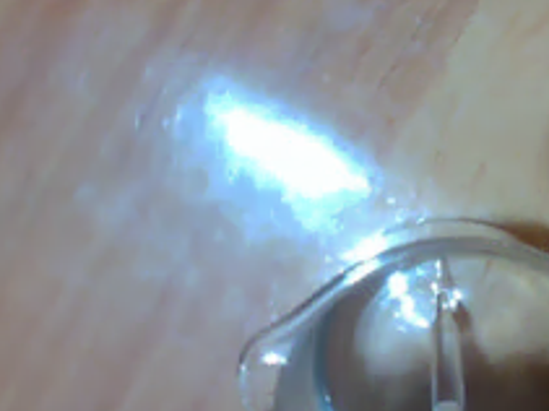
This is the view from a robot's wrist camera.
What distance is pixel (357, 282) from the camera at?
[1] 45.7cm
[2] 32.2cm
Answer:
[2] 32.2cm
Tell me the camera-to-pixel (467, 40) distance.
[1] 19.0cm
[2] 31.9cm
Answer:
[2] 31.9cm
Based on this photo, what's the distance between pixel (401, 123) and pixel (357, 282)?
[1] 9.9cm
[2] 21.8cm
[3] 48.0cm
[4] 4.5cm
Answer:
[4] 4.5cm
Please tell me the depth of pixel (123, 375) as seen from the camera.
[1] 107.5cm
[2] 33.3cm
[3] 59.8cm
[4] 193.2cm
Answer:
[2] 33.3cm
